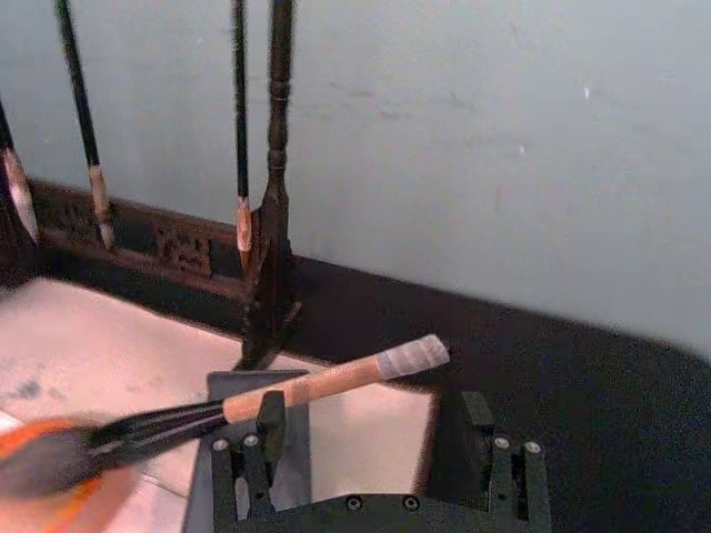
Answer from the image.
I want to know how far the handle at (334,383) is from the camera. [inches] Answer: approximately 8.4 inches
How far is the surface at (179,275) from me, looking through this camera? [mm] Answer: approximately 339 millimeters
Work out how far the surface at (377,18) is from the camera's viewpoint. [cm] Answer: approximately 36.5 centimeters
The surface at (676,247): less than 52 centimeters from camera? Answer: yes
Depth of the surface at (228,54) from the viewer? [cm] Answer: approximately 41.9 centimeters
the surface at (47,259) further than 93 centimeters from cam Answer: no
